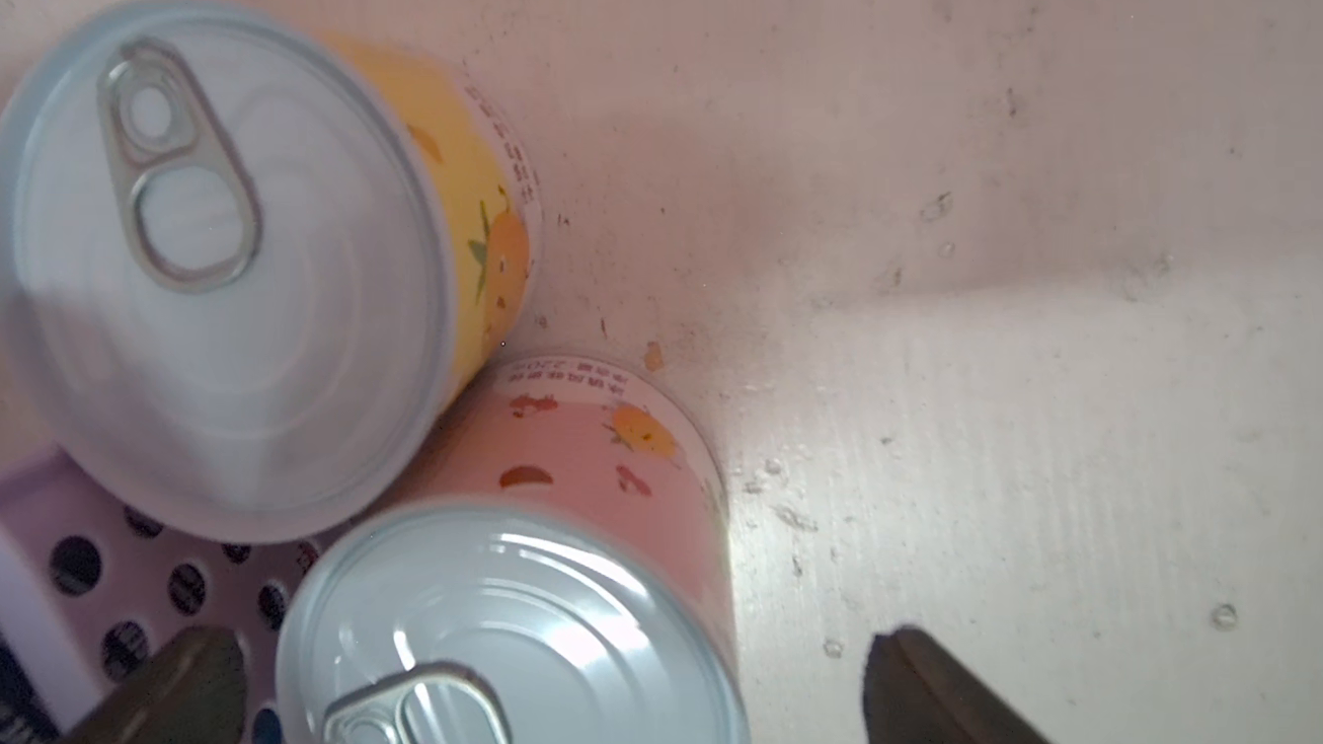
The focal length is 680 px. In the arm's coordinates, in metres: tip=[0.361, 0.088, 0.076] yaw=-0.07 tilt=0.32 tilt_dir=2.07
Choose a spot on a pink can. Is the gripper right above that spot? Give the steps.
Pink can: at (508, 705)
Going straight down, the gripper lands at: (577, 632)
Error right in the image ~ -0.012 m
Error up in the image ~ -0.015 m
Image right, in the arm's axes = (cos(yaw), sin(yaw)) = (cos(-0.07), sin(-0.07)) = (0.998, -0.070)
Image up, in the arm's axes = (-sin(yaw), cos(yaw)) = (0.070, 0.998)
Move = error right * image right + error up * image up = -0.012 * (0.998, -0.070) + (-0.015) * (0.070, 0.998) = (-0.013, -0.014) m
Target = tip + move = (0.361, 0.088) + (-0.013, -0.014) = (0.348, 0.074) m
Length of the move = sqrt((-0.013)**2 + (-0.014)**2) = 0.019 m
Lined up (within 0.02 m)? 0.019 < 0.02, so yes
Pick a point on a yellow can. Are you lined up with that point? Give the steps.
Yellow can: at (214, 264)
Going straight down, the gripper lands at: (577, 632)
Error right in the image ~ -0.056 m
Error up in the image ~ 0.050 m
Image right, in the arm's axes = (cos(yaw), sin(yaw)) = (cos(-0.07), sin(-0.07)) = (0.998, -0.070)
Image up, in the arm's axes = (-sin(yaw), cos(yaw)) = (0.070, 0.998)
Move = error right * image right + error up * image up = -0.056 * (0.998, -0.070) + 0.050 * (0.070, 0.998) = (-0.052, 0.054) m
Target = tip + move = (0.361, 0.088) + (-0.052, 0.054) = (0.309, 0.142) m
Length of the move = sqrt((-0.052)**2 + 0.054**2) = 0.075 m
Lined up (within 0.02 m)? 0.075 >= 0.02, so no
